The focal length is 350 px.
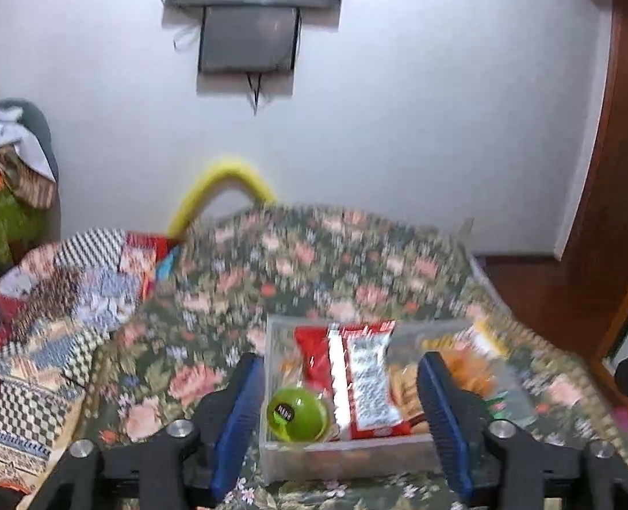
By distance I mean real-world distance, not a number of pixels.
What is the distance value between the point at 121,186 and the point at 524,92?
2100mm

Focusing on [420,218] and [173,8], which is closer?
[173,8]

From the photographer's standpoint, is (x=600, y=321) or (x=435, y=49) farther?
(x=600, y=321)

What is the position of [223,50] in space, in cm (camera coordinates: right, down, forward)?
(-37.4, -81.2, 121.1)

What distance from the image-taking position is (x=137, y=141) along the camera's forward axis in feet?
4.511

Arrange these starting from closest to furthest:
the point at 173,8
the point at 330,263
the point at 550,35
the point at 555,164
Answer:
the point at 330,263 < the point at 173,8 < the point at 550,35 < the point at 555,164

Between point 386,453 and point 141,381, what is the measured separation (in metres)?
0.291

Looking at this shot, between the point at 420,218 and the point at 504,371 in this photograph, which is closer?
the point at 504,371

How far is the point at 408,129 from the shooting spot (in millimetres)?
1565

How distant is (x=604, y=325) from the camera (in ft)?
5.031

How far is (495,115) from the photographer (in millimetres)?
1579

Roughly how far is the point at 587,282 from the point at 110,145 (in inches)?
108.13

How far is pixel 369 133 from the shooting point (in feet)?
5.095

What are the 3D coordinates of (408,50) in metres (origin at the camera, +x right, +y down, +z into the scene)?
(0.407, -0.936, 1.378)

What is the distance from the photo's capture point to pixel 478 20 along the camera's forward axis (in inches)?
51.93

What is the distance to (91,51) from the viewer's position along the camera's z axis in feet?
3.735

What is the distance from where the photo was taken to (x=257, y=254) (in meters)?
0.657

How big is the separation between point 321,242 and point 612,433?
0.642 meters

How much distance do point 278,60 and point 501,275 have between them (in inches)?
67.17

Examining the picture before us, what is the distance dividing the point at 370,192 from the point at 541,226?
125.3 centimetres

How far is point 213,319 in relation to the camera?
0.524 m

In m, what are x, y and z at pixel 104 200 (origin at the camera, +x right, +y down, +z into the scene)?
(-0.996, -0.266, 1.456)

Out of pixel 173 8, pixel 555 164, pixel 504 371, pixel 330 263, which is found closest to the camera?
pixel 504 371
